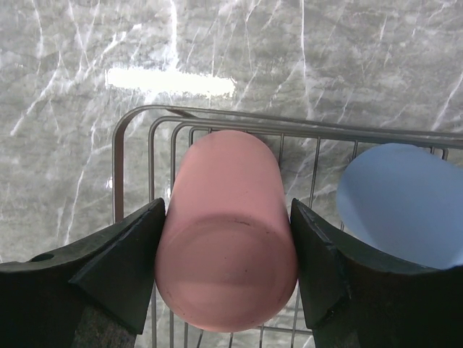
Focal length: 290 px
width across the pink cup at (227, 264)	53 millimetres.
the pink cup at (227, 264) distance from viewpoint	113 millimetres.
